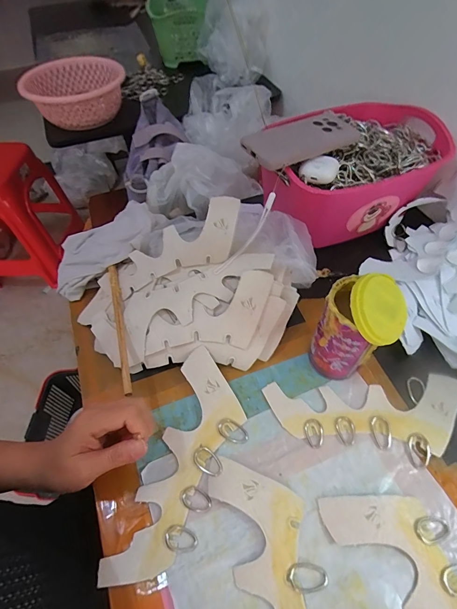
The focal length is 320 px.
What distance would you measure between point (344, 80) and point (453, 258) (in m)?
0.926

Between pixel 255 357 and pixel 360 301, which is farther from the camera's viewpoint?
pixel 255 357

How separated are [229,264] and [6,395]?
1170mm

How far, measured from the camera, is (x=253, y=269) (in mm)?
402

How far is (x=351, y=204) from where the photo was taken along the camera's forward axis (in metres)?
0.444

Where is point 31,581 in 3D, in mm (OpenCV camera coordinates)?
(-135, 189, 220)

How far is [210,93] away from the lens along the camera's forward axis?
2.558 feet

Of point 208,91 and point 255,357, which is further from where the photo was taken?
point 208,91

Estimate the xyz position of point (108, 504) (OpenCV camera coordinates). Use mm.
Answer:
(-120, 200, 322)

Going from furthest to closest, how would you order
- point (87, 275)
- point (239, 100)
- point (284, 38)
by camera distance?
point (284, 38) > point (239, 100) > point (87, 275)

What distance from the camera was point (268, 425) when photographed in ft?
1.190

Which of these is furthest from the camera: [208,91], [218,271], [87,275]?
[208,91]

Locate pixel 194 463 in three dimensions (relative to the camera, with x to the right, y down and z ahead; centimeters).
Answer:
(-3.6, 16.6, 33.8)

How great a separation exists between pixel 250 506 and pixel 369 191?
403 millimetres

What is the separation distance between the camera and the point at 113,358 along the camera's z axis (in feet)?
1.302

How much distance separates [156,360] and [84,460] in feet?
0.448

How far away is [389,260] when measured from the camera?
19.38 inches

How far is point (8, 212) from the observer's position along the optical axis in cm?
115.1

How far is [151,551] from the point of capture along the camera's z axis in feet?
0.971

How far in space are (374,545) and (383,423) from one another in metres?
0.114

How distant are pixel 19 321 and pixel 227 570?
138.9 centimetres

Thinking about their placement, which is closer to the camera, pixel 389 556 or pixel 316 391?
pixel 389 556

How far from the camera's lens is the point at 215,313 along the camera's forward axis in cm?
40.1
